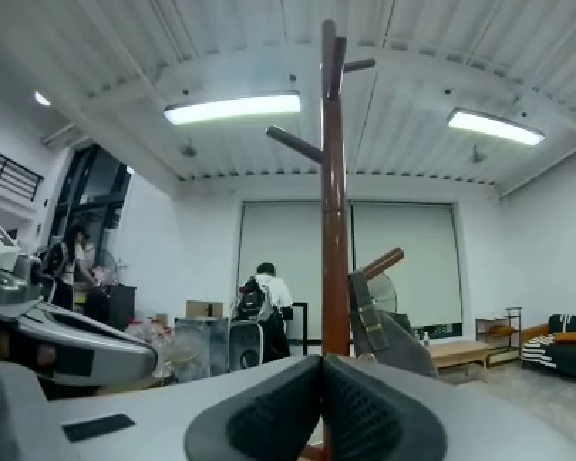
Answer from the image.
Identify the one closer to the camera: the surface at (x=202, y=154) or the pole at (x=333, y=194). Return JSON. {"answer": "pole at (x=333, y=194)"}
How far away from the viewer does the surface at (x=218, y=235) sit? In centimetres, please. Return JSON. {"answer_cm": 502.8}
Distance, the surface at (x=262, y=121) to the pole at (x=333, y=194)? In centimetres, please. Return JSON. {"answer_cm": 352.0}
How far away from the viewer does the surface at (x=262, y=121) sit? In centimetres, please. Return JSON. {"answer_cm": 336.8}
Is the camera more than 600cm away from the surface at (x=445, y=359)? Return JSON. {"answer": false}
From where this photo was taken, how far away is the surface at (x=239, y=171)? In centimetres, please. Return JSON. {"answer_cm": 496.0}
